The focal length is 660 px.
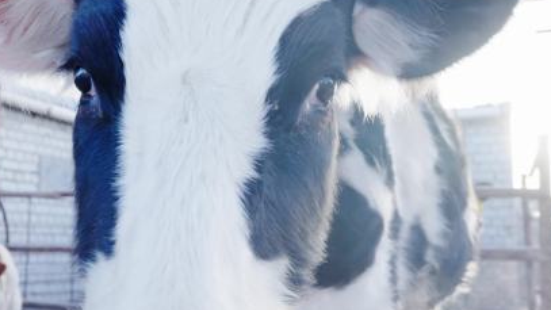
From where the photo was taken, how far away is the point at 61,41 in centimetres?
204

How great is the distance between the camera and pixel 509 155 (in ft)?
43.5

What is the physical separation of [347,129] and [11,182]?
30.7 feet

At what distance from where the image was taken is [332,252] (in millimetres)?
1969

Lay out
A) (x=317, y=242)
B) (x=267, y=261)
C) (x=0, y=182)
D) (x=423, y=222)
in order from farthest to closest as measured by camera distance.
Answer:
(x=0, y=182) → (x=423, y=222) → (x=317, y=242) → (x=267, y=261)

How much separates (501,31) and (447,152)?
69.4 inches

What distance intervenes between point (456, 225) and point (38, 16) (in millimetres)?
2316

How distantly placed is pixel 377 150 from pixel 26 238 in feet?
31.0

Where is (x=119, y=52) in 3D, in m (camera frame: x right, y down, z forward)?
(-0.33, -0.22, 1.40)

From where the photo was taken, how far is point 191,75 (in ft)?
4.19

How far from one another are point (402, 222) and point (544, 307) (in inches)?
107

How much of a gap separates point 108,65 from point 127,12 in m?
0.13

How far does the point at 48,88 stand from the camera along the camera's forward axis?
224cm

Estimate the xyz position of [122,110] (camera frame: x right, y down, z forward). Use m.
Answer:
(-0.32, -0.09, 1.36)

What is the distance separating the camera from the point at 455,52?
6.45 ft

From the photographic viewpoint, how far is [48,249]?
659cm

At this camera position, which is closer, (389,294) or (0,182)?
(389,294)

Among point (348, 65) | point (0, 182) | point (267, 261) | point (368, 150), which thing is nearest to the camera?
point (267, 261)

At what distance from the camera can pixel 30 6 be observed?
1956 mm

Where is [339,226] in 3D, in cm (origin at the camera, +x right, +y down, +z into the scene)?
(19, 22, 201)

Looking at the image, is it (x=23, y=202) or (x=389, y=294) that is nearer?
(x=389, y=294)

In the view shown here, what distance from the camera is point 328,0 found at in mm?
1647

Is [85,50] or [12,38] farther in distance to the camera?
[12,38]
